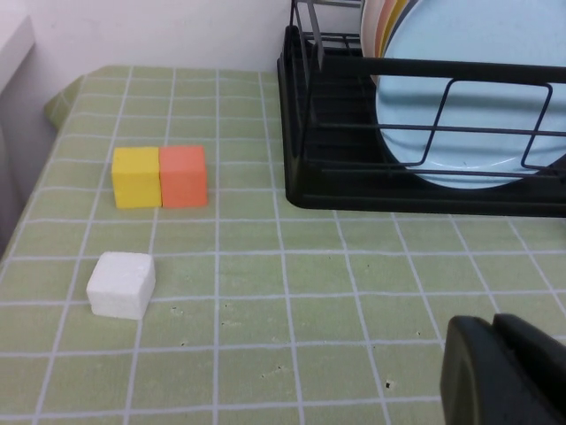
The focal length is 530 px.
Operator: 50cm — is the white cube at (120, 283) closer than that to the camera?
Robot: yes
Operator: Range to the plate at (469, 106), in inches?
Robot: approx. 18.0in
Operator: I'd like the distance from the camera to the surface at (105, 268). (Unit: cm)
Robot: approx. 36.3cm
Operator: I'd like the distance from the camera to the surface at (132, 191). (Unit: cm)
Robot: approx. 44.7cm
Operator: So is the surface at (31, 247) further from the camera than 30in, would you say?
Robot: no
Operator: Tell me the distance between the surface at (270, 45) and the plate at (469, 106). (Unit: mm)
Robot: approx. 314mm
